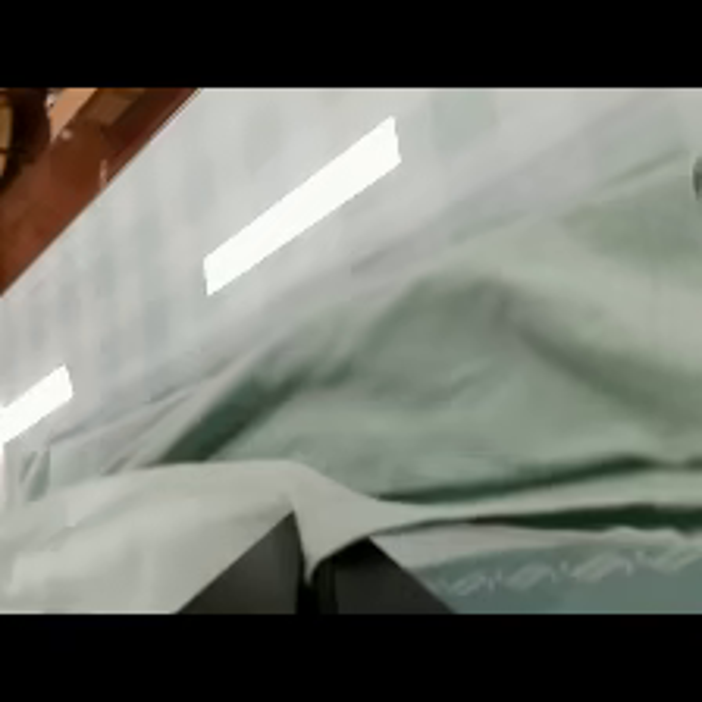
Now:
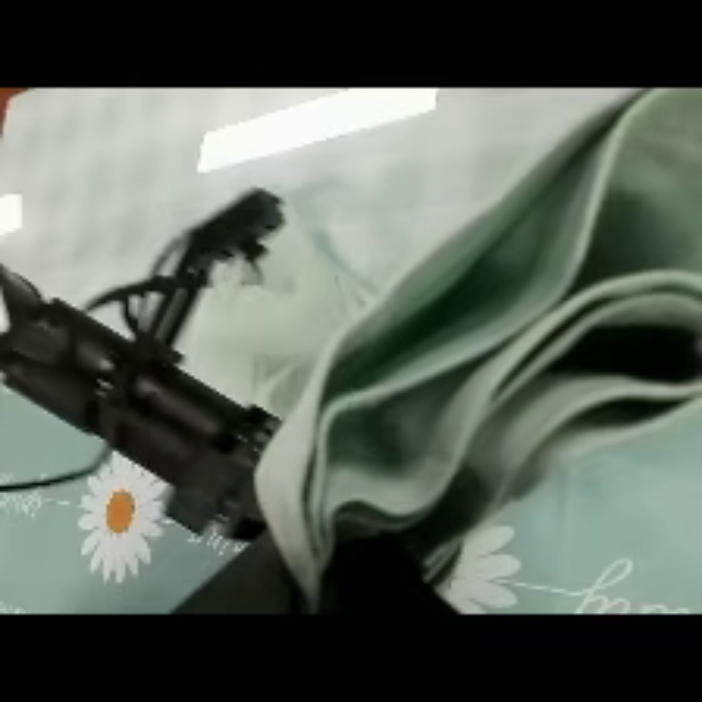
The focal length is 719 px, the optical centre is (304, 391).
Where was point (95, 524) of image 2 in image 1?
out of view
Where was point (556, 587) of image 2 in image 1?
out of view
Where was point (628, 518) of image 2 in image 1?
out of view
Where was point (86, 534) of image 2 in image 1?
out of view
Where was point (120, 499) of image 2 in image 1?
out of view
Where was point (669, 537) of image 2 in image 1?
out of view
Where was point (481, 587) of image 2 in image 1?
out of view
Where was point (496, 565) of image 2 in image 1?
out of view
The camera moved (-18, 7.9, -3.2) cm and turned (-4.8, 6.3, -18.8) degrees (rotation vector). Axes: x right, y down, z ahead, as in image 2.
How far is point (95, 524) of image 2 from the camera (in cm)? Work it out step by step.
Match in image 1: out of view, so can't triangulate
Depth ≈ 64.4 cm
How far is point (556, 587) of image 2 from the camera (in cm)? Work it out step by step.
Match in image 1: out of view, so can't triangulate
Depth ≈ 40.3 cm
